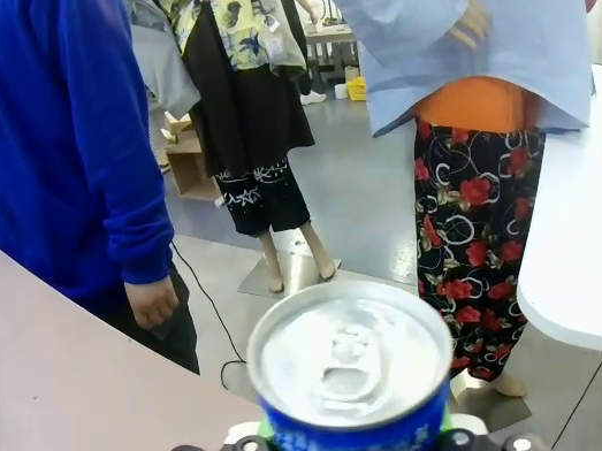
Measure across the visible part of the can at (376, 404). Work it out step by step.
True span: about 4.4 cm
Opposite edges: (263, 404), (446, 404)
Span in pixels = 446 - 263 = 183 px
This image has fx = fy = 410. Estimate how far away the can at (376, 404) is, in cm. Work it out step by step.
Distance = focal length * true span / span in pixels = 410 * 4.4 / 183 = 9.9 cm
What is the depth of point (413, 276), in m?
1.73
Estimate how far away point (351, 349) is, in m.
0.10
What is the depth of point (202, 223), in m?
2.33
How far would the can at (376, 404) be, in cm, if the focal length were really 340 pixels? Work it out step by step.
Distance = focal length * true span / span in pixels = 340 * 4.4 / 183 = 8.2 cm
